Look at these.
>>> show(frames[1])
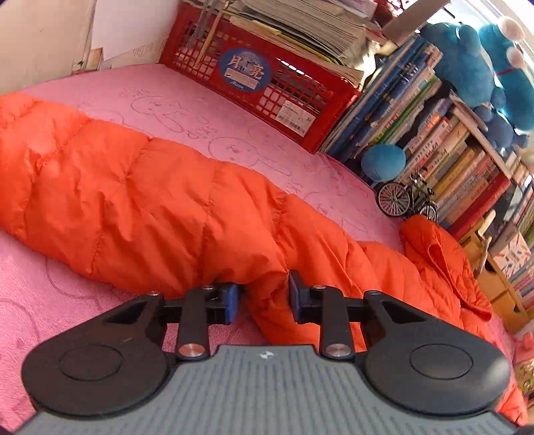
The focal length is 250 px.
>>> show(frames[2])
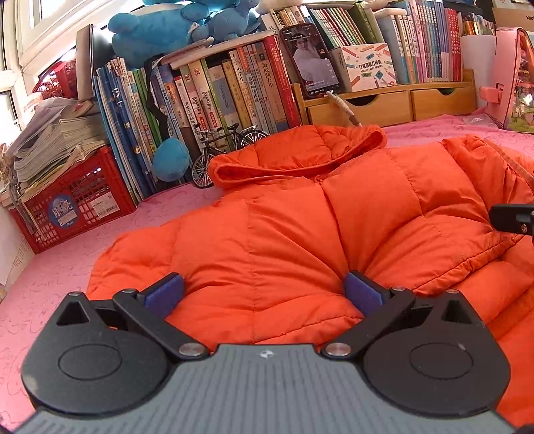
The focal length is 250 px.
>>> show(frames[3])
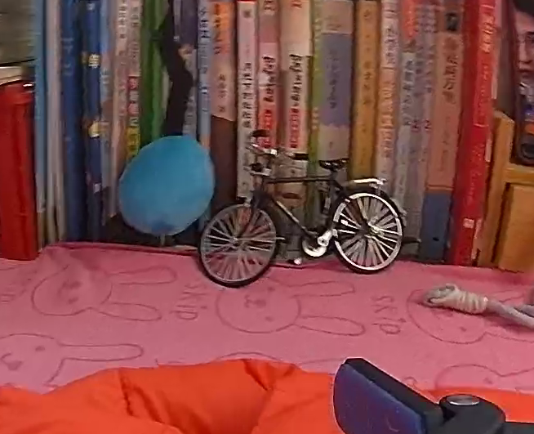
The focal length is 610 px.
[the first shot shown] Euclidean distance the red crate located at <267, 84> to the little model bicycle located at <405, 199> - 31 cm
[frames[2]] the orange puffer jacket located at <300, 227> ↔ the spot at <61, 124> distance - 43 cm
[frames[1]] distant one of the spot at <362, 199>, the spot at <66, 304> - the spot at <362, 199>
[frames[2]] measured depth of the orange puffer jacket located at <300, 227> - 16 cm
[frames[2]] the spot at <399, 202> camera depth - 14 cm
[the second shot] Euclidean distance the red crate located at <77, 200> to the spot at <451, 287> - 58 cm
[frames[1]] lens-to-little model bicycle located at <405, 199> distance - 39 cm
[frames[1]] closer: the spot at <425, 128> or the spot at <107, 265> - the spot at <107, 265>
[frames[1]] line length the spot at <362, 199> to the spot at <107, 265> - 37 cm
